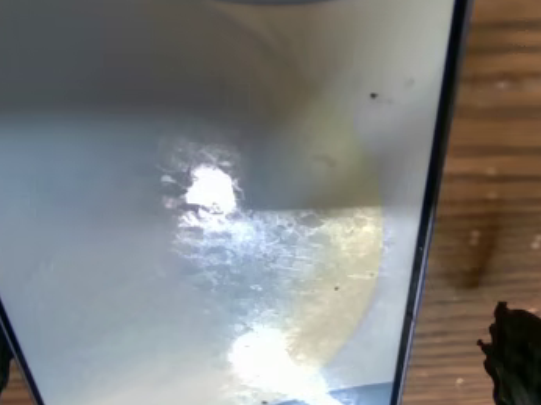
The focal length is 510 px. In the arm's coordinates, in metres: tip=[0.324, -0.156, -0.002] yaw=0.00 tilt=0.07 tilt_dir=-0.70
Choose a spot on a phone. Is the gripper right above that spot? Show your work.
Phone: pixel (171, 32)
Going straight down, the gripper lands at: (248, 308)
Gap right in the picture ≈ -0.012 m
Gap up in the picture ≈ 0.055 m
Picture right, in the arm's axes = (cos(yaw), sin(yaw)) = (cos(0.00), sin(0.00)) = (1.000, 0.000)
Picture up, in the arm's axes = (-sin(yaw), cos(yaw)) = (0.000, 1.000)
Move = gap right × picture right + gap up × picture up = -0.012 × (1.000, 0.000) + 0.055 × (0.000, 1.000) = (-0.012, 0.055) m
Target = tip + move = (0.324, -0.156) + (-0.012, 0.055) = (0.312, -0.101) m
Distance to move = √((-0.012)² + 0.055²) = 0.056 m
Lined up (within 0.02 m)? 0.056 ≥ 0.02, so no
